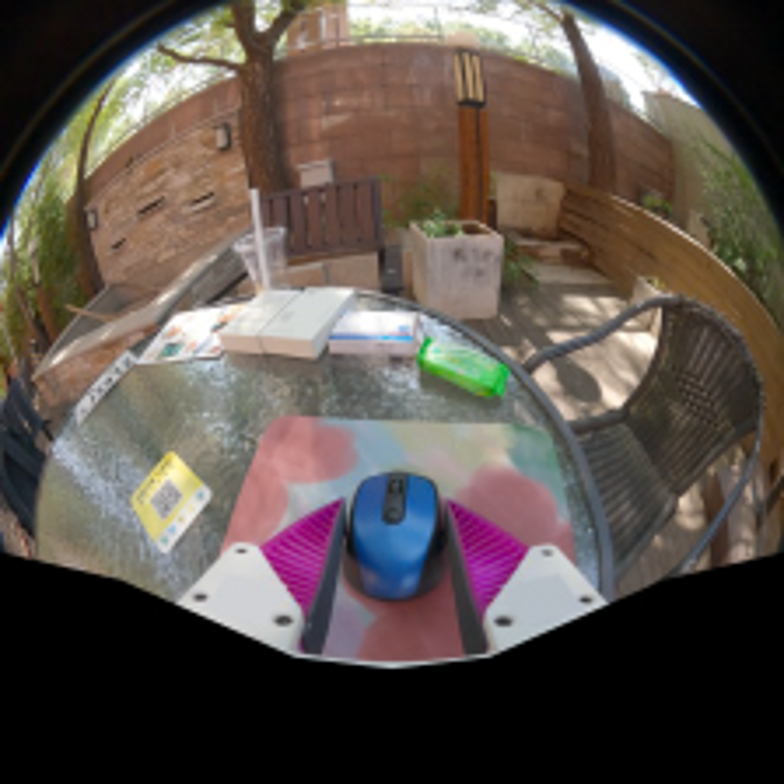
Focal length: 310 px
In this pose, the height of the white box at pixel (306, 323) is 1 inch.
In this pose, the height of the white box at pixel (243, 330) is 1 inch.
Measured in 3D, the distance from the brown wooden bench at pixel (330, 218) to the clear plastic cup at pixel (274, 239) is 26 inches.
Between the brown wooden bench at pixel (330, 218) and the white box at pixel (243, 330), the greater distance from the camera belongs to the brown wooden bench.
